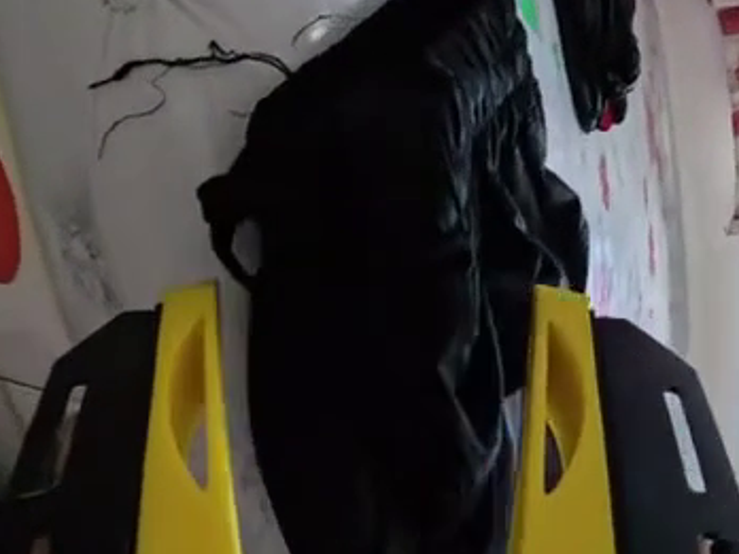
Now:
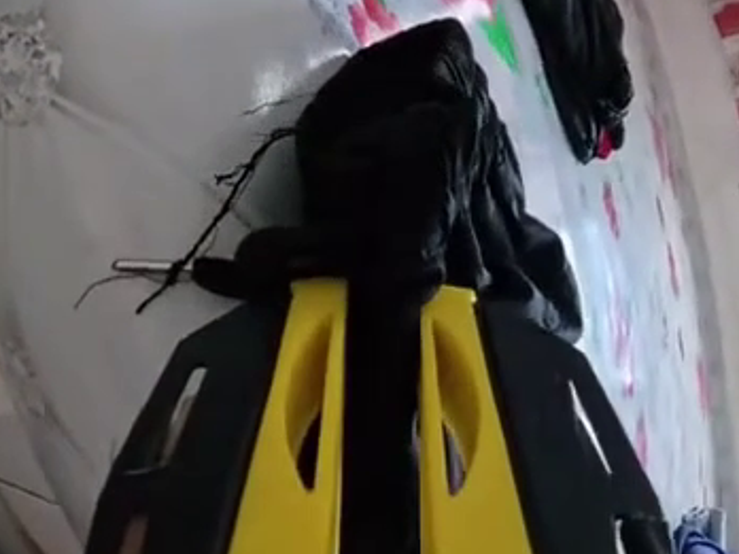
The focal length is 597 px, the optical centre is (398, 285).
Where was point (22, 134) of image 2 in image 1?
[128, 20]
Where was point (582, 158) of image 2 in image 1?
[586, 127]
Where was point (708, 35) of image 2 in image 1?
[709, 28]
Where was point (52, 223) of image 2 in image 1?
[147, 106]
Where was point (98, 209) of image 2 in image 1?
[198, 96]
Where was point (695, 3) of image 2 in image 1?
out of view
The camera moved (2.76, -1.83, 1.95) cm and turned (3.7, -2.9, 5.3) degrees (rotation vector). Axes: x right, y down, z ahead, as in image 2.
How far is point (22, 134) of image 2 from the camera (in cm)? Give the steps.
Same point in image 1: (128, 20)
Lens distortion: too large to triangulate
Depth ≈ 14.7 cm
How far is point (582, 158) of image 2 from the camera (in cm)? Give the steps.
Same point in image 1: (586, 127)
Lens distortion: too large to triangulate
Depth ≈ 60.1 cm
